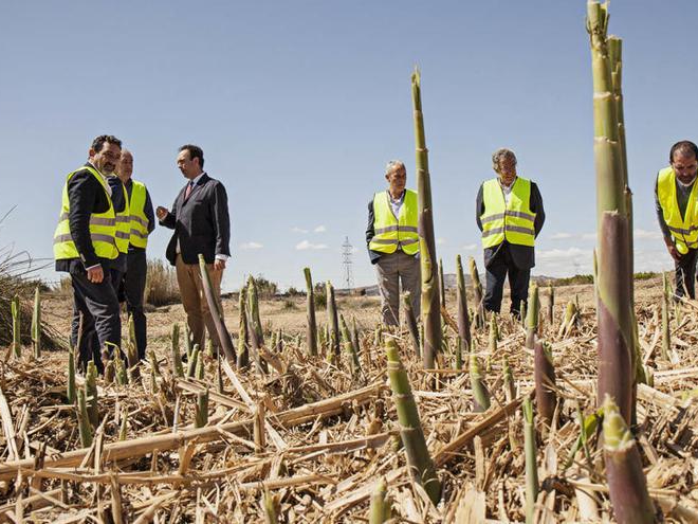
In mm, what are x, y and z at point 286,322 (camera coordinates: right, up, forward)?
(-1293, -1239, 12185)

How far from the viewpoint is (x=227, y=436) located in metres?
2.08

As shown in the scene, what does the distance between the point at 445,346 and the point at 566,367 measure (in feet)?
2.06

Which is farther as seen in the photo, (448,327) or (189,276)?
(189,276)

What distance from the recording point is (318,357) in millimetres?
3080

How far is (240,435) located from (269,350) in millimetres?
449

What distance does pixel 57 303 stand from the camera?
1426 cm

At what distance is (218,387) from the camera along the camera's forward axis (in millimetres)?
2481

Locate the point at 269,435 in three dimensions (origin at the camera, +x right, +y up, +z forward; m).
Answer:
(-0.28, -0.60, 2.06)

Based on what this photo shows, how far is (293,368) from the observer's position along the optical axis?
8.19ft

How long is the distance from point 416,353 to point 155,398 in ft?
3.74

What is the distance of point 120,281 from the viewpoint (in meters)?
5.34

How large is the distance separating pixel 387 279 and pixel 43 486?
502 centimetres

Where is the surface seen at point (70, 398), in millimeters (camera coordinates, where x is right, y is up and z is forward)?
(-1099, -538, 2338)

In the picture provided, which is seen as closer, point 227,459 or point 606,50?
point 606,50

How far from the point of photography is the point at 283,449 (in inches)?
75.9

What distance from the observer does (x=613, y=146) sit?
1135mm

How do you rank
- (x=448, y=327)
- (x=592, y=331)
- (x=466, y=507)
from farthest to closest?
(x=448, y=327) → (x=592, y=331) → (x=466, y=507)

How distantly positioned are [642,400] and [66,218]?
4.56 meters

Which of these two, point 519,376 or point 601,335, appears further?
point 519,376

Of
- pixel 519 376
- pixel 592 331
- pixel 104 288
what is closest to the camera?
pixel 519 376

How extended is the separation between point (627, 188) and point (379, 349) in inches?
74.1

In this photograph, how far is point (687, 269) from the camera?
222 inches
